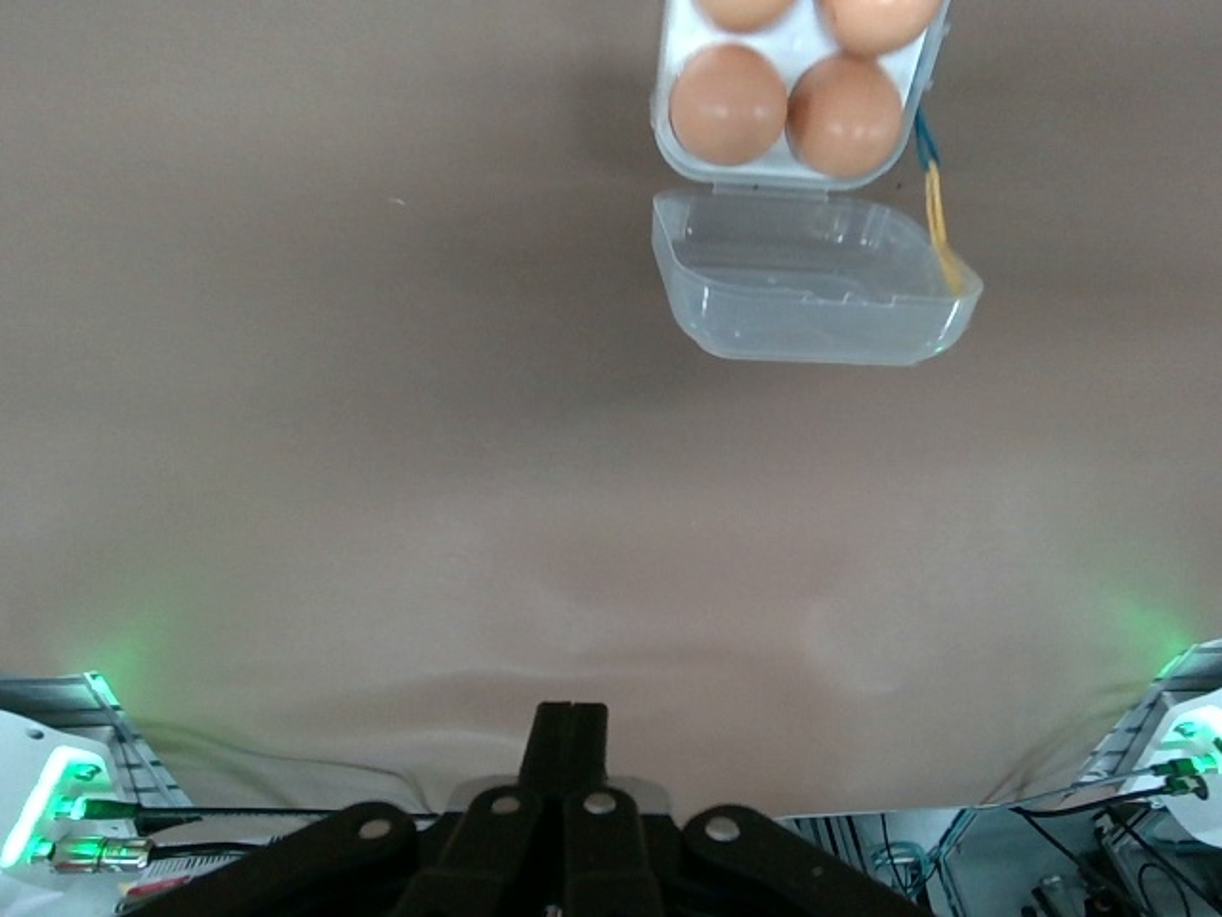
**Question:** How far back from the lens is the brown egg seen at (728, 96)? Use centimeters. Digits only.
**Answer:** 26.3

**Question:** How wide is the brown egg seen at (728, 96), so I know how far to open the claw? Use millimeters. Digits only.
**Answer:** 42

